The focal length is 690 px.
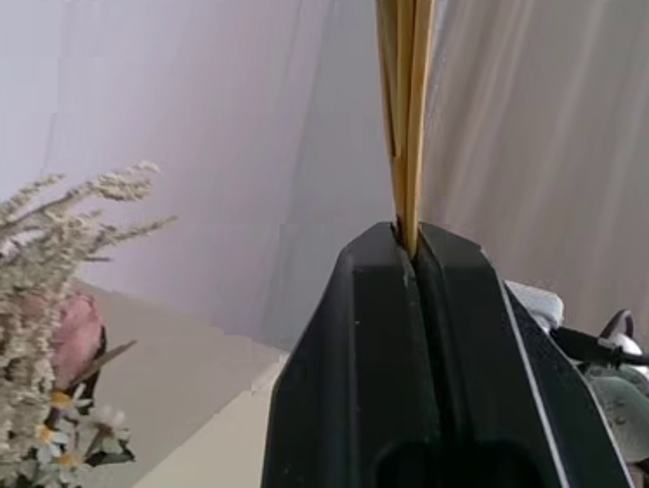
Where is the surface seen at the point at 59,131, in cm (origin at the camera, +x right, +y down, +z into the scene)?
(-36.8, -15.7, 94.3)

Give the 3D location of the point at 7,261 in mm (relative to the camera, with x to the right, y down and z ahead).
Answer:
(-96, 5, 208)

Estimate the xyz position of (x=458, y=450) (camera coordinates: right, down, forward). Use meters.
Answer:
(0.012, 0.019, 0.063)

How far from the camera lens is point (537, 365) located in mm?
67

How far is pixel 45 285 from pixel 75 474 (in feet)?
0.253

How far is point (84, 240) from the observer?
0.704 ft

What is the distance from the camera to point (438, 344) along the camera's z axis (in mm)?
69

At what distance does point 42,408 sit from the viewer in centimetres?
22.6

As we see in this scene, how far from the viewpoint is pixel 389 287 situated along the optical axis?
0.243 feet

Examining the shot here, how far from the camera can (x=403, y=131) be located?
84 millimetres

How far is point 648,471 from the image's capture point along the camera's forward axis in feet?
1.331

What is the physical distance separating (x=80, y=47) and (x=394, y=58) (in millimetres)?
964

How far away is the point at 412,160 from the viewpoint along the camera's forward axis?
8.6 cm

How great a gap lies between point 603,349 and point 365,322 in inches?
13.75

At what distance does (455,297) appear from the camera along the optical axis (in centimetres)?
7.2
